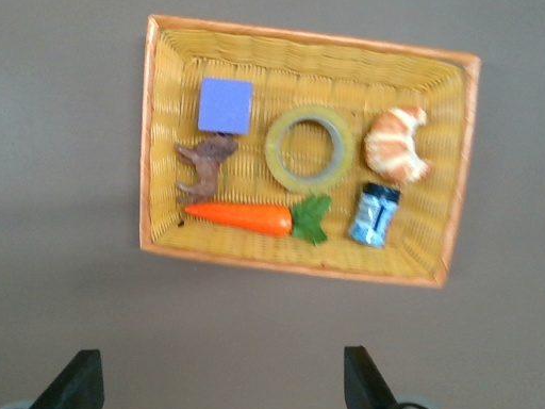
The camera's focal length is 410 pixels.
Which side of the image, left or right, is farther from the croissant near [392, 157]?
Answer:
Left.
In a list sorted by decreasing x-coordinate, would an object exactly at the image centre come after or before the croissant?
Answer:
After.
